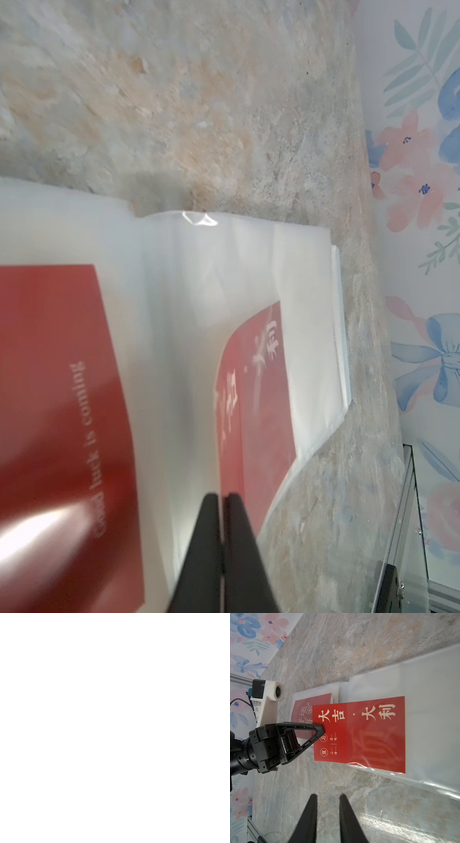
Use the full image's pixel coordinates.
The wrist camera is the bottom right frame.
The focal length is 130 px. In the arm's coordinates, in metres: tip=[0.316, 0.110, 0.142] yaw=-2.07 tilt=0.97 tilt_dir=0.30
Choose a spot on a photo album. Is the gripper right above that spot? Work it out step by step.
Photo album: at (455, 711)
Going straight down, the gripper lands at: (395, 776)
Gap right in the image ≈ 0.067 m
Gap up in the image ≈ 0.074 m
Image right, in the arm's axes = (cos(yaw), sin(yaw)) = (cos(-2.07), sin(-2.07)) = (-0.479, -0.878)
Image up, in the arm's axes = (-sin(yaw), cos(yaw)) = (0.878, -0.479)
Move = gap right · image right + gap up · image up = 0.067 · (-0.479, -0.878) + 0.074 · (0.878, -0.479) = (0.033, -0.094) m
Goal = tip + move = (0.316, 0.110) + (0.033, -0.094) = (0.349, 0.016) m
Length of the move = √(0.033² + (-0.094)²) = 0.100 m
Lined up (within 0.02 m)? 0.100 ≥ 0.02, so no
